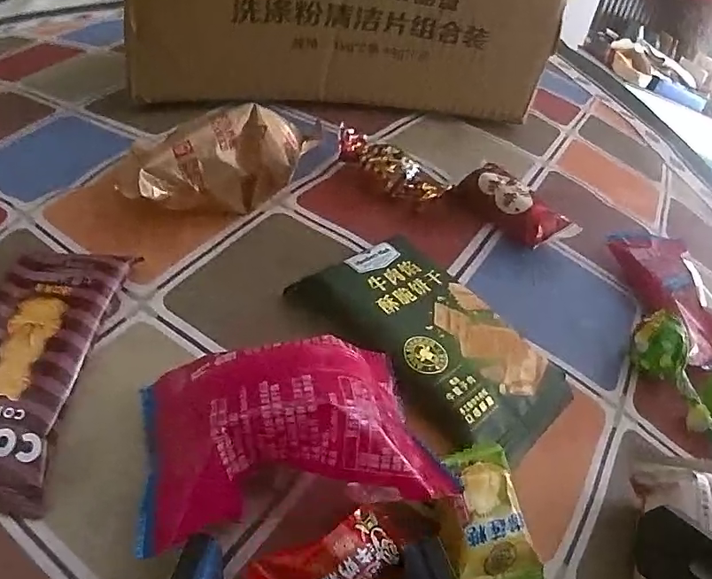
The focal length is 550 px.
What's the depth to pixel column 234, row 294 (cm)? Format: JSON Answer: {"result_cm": 17.8}
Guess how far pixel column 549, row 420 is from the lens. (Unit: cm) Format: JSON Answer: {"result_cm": 16.2}
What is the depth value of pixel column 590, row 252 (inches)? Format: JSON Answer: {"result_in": 9.5}
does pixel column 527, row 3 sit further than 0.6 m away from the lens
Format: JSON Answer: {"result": false}
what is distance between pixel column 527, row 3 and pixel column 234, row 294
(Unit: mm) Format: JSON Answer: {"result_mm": 225}
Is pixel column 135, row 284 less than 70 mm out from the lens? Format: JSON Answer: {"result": false}
